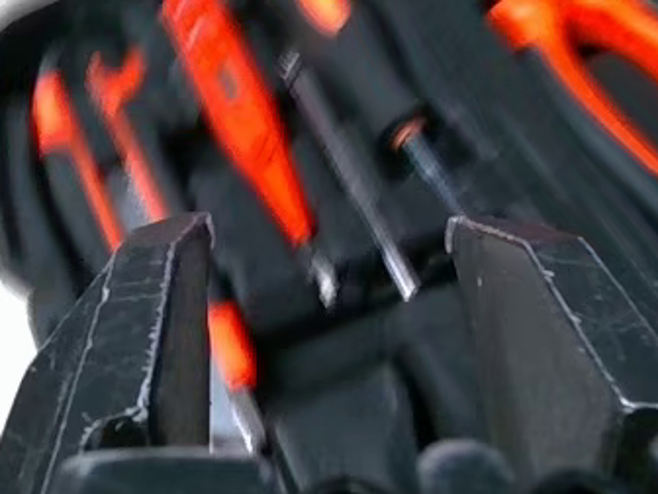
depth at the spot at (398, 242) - 21 centimeters
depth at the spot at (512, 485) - 7 centimeters
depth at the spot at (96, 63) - 24 centimeters
